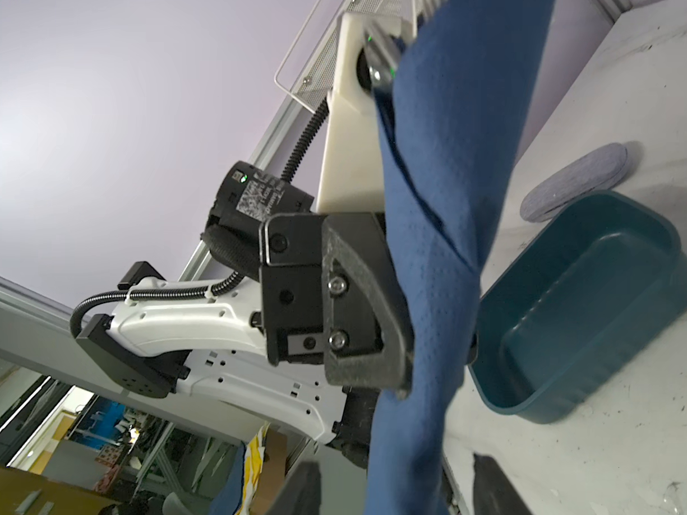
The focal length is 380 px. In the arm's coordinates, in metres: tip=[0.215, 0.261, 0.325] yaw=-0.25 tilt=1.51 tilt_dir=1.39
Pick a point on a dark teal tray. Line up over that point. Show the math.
Dark teal tray: pixel (600, 282)
Where the gripper would land: (423, 493)
Gap right in the picture ≈ 0.038 m
Gap up in the picture ≈ 0.303 m
Picture right, in the arm's axes = (cos(yaw), sin(yaw)) = (cos(-0.25), sin(-0.25)) = (0.969, -0.247)
Picture up, in the arm's axes = (-sin(yaw), cos(yaw)) = (0.247, 0.969)
Move = gap right × picture right + gap up × picture up = 0.038 × (0.969, -0.247) + 0.303 × (0.247, 0.969) = (0.112, 0.284) m
New position = tip + move = (0.215, 0.261) + (0.112, 0.284) = (0.327, 0.545) m
Length of the move = √(0.112² + 0.284²) = 0.305 m
Lined up to begin with (within 0.02 m)? 0.305 ≥ 0.02, so no
